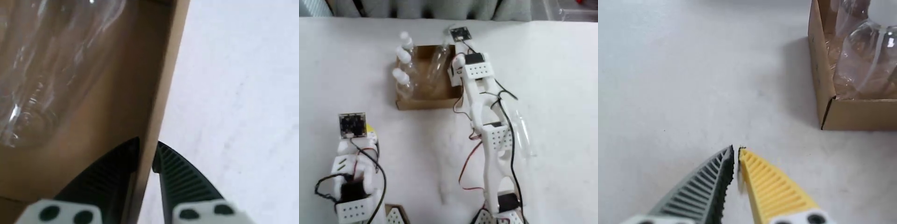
What's the distance to pixel (170, 210) from the camera position? [inches] Answer: 3.2
Which object, pixel (58, 74) or pixel (165, 158), has more distance to the camera? Answer: pixel (58, 74)
how far behind pixel (103, 165), depth-wise, is pixel (201, 20)? [inches] Answer: 2.3
What's the camera depth reading for pixel (89, 94)? [inches] Answer: 6.2
Checking: how far is pixel (252, 75) from my camera right now? [inches] Answer: 6.5
Estimate the distance that separates pixel (103, 165) and pixel (170, 210). [inches] Answer: 1.6
